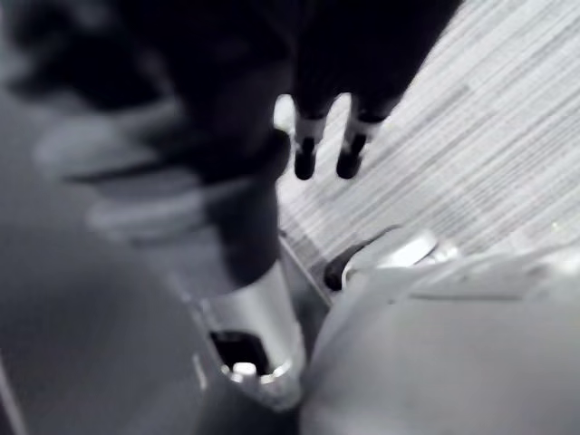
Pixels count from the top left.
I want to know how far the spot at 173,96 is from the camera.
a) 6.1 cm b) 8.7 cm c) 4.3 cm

c

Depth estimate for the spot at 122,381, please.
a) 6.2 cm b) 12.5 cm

b

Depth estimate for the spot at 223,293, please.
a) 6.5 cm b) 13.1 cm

a

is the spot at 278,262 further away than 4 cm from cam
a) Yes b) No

a

